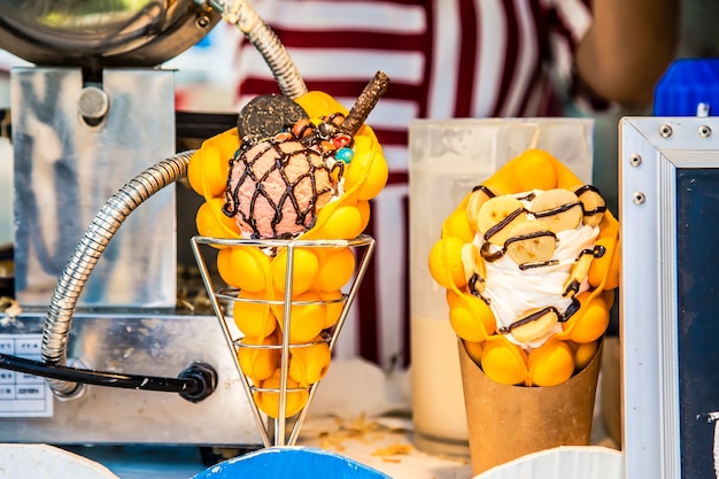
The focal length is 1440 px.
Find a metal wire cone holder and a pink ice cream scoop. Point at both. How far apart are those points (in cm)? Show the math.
Metal wire cone holder: pixel (329, 335), depth: about 95.5 cm
Pink ice cream scoop: pixel (278, 187), depth: about 89.2 cm
Difference in the image plane: about 10.1 cm
Depth difference = 95.5 - 89.2 = 6.3 cm
Total distance = sqrt(difference in the image plane^2 + depth difference^2) = sqrt(10.1^2 + 6.3^2) = 11.9 cm
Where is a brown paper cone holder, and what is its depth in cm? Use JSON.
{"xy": [525, 414], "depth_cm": 95.6}
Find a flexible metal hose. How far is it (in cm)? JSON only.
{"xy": [92, 256], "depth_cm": 94.4}
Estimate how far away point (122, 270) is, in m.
1.09
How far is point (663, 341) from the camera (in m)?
0.88
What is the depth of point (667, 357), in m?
0.88
